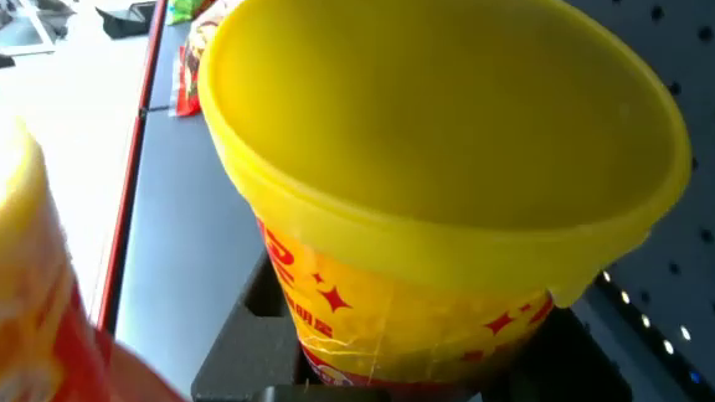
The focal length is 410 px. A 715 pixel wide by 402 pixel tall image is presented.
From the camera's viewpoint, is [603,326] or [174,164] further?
[174,164]

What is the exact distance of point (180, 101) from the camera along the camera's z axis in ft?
1.535

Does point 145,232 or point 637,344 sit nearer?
point 637,344

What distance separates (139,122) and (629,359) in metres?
0.476

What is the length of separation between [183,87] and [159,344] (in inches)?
12.38

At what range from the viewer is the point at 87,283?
0.998 feet

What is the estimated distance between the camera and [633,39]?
0.209 metres

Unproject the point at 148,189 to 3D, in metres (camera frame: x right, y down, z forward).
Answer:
(-0.192, -0.011, 0.369)

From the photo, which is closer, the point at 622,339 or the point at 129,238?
the point at 622,339

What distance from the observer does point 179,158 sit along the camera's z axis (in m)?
0.402

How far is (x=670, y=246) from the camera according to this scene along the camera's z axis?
8.15 inches

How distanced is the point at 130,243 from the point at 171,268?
0.047 meters

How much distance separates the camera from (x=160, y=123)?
43.9cm

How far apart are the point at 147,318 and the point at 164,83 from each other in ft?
1.071

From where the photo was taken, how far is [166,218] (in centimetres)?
34.7

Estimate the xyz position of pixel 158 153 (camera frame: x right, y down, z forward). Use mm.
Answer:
(-200, -48, 404)

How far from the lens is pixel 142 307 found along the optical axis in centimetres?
29.0

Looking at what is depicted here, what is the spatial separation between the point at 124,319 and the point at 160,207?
0.350ft

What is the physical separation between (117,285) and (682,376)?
1.185ft

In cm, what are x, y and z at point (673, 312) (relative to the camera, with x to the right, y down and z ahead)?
(16.5, 5.8, 21.2)

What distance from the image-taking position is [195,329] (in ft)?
0.919
